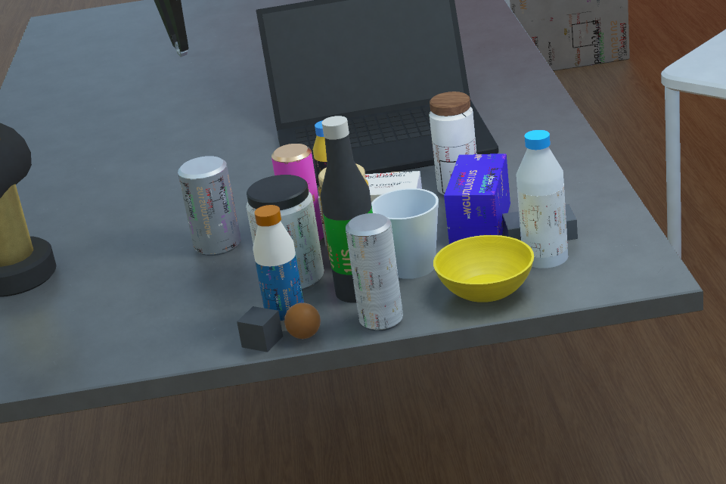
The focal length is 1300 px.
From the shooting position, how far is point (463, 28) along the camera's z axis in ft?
8.10

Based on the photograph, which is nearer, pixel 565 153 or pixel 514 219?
pixel 514 219

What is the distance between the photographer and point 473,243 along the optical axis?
162.6 cm

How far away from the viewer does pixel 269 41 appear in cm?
209.2

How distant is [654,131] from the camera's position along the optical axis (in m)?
3.42

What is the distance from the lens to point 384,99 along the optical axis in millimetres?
2113

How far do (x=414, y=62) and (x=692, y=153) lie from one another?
1.38 m

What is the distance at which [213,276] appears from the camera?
67.54 inches

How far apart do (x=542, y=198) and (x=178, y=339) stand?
0.47 m

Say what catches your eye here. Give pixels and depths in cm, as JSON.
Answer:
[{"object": "bowl", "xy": [484, 267], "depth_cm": 162.4}, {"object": "bottle", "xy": [341, 202], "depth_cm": 154.4}]

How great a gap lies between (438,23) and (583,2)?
5.913 ft

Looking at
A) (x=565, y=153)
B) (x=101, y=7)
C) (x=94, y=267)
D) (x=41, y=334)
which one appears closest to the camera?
(x=41, y=334)

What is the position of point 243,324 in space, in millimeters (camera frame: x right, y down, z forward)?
(-141, 97, 1530)

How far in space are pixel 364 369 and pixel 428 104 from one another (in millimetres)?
679

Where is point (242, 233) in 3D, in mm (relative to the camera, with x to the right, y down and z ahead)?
(-168, -12, 1817)

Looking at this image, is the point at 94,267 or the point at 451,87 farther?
the point at 451,87

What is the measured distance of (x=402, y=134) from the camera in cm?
202.0

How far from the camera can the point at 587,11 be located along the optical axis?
381.4 cm
